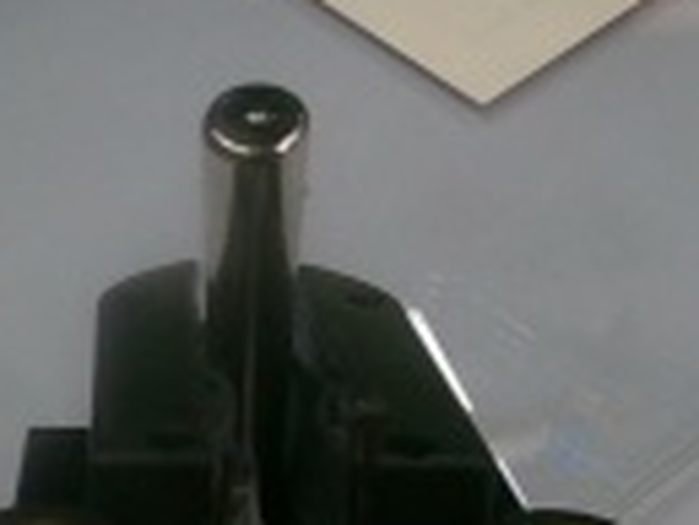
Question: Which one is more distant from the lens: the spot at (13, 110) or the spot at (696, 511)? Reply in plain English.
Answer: For the spot at (13, 110) versus the spot at (696, 511), the deeper object is the spot at (13, 110).

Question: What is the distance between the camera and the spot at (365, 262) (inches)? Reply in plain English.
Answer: The distance between the lens and the spot at (365, 262) is 6.0 inches.

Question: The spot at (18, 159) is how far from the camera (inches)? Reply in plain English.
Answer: The spot at (18, 159) is at a depth of 6.3 inches.

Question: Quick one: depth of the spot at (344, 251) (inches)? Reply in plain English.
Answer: The depth of the spot at (344, 251) is 6.0 inches.

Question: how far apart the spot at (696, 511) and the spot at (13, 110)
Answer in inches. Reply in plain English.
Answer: The actual distance between the spot at (696, 511) and the spot at (13, 110) is close to 4.0 inches.

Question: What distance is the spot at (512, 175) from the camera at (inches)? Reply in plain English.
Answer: Along the camera's viewing axis, the spot at (512, 175) is 6.5 inches out.

